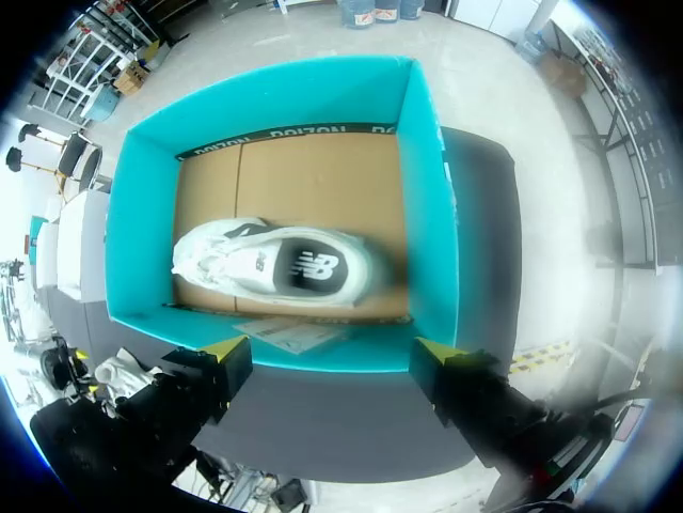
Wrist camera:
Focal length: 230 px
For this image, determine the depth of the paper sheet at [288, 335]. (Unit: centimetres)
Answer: Around 22.7 centimetres
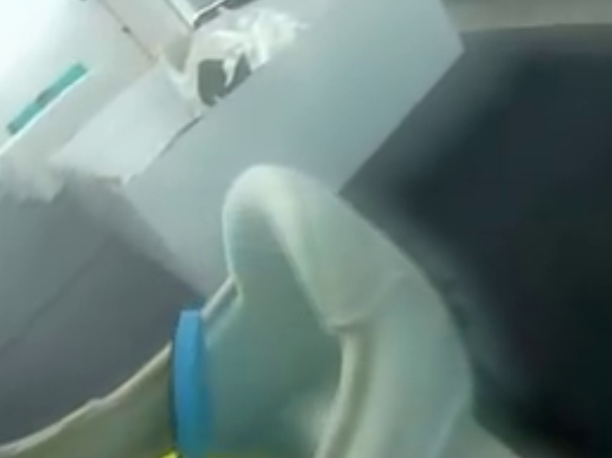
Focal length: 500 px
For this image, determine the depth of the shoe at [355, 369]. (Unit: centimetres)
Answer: Around 9.7 centimetres
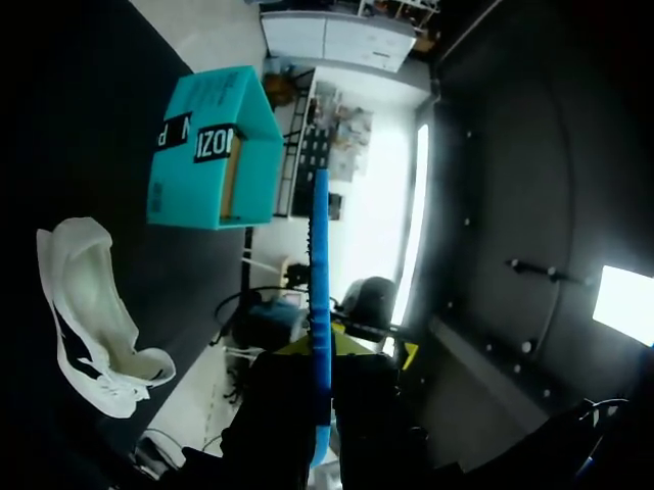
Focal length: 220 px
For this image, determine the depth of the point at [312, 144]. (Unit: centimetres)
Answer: Around 266.6 centimetres
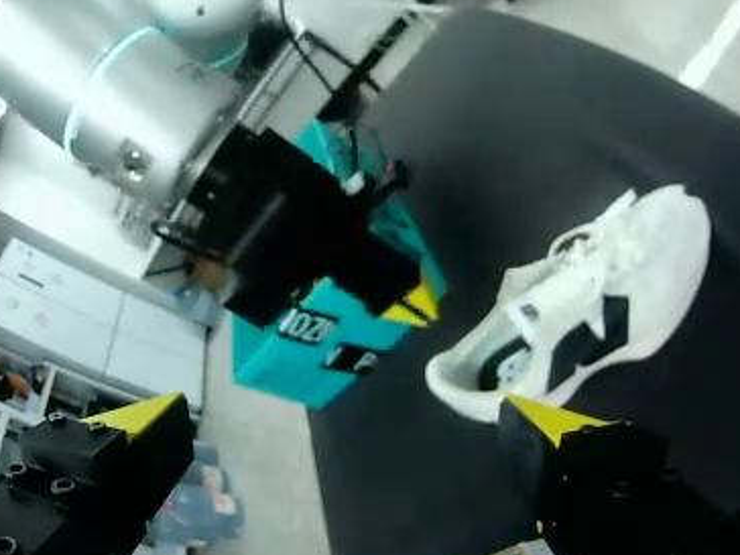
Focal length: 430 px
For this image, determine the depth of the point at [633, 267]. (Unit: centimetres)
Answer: Around 29.9 centimetres
